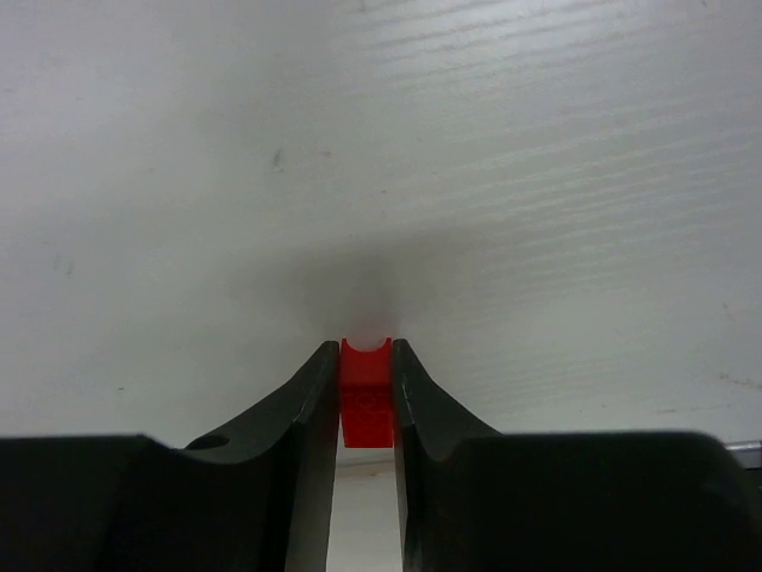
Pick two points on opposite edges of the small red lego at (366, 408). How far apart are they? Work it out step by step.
True size ~ 2.8 cm
Opposite edges: (365, 351), (367, 447)
Size in the image = sqrt((367 - 365)**2 + (447 - 351)**2) = 96 px
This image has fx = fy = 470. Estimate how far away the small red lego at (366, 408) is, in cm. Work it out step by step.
Distance from the camera = focal length * true size / size in the image = 470 * 2.8 / 96 = 13.7 cm
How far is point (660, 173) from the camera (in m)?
0.138
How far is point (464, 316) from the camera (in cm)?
15.7
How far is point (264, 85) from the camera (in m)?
0.141
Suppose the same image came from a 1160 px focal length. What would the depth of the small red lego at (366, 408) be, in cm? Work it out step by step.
Distance from the camera = focal length * true size / size in the image = 1160 * 2.8 / 96 = 33.8 cm
